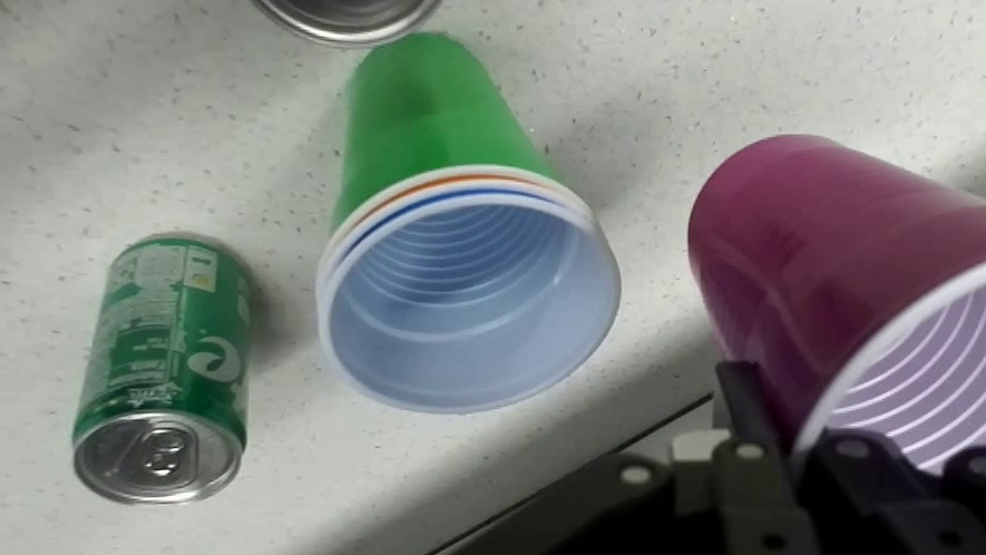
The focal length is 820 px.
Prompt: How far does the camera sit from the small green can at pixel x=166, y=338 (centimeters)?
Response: 30.5 centimeters

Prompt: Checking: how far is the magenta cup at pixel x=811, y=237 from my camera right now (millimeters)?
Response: 157 millimeters

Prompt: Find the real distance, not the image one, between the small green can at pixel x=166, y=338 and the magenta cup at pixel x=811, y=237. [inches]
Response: 9.9 inches

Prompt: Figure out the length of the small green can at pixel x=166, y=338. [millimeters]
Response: 112 millimeters

